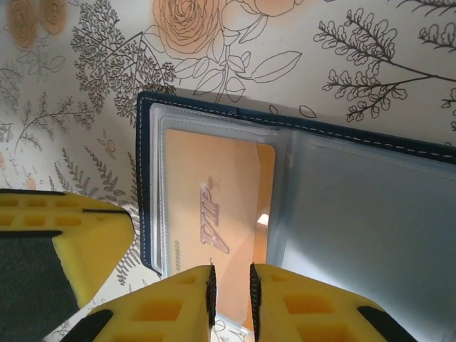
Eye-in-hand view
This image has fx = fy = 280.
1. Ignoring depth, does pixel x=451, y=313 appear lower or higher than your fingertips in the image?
lower
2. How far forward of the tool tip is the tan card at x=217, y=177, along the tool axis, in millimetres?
~35 millimetres
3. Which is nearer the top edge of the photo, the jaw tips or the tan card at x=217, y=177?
the tan card at x=217, y=177
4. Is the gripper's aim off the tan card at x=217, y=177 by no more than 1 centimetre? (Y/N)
N
